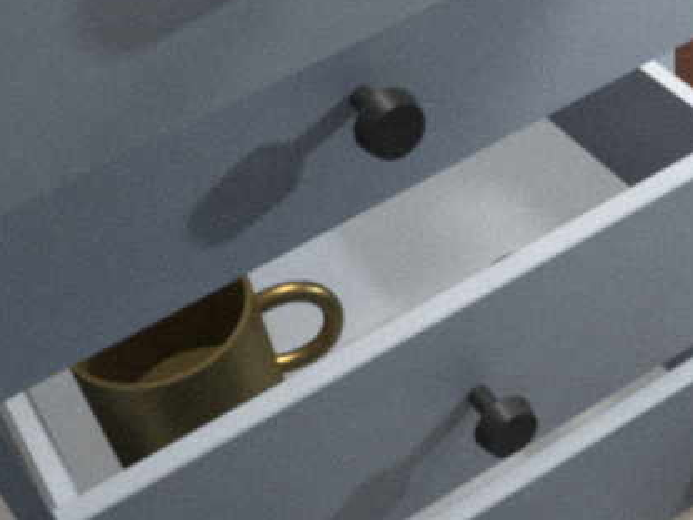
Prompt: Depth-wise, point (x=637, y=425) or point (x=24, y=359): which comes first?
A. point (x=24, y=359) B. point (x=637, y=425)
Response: A

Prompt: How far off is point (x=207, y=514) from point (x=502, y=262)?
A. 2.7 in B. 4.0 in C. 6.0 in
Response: C

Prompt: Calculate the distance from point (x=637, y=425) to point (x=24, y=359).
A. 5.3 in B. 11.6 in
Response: B

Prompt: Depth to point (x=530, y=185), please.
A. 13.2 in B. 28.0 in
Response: B

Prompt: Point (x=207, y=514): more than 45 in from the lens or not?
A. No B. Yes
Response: A

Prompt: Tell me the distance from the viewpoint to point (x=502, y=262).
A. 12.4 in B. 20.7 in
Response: B

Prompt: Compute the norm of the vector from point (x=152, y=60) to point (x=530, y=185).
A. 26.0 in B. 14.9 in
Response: B

